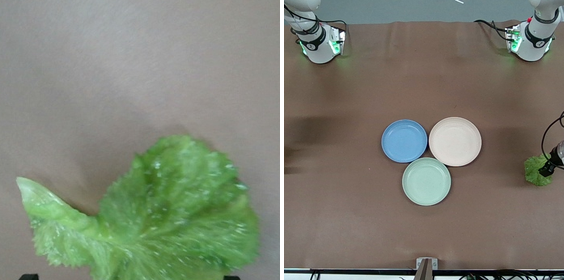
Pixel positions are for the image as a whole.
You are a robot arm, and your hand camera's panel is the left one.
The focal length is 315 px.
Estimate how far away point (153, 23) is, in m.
0.201
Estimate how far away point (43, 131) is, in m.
0.216
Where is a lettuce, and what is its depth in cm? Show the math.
Position in the image: (156, 228)
Opposite edges: (48, 262), (251, 207)
Apparent span = √((251 − 48)² + (262 − 207)²) = 210 px
Real span ≈ 14.9 cm
Distance = focal length × real span / apparent span = 315 × 14.9 / 210 = 22.4 cm
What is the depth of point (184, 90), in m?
0.208
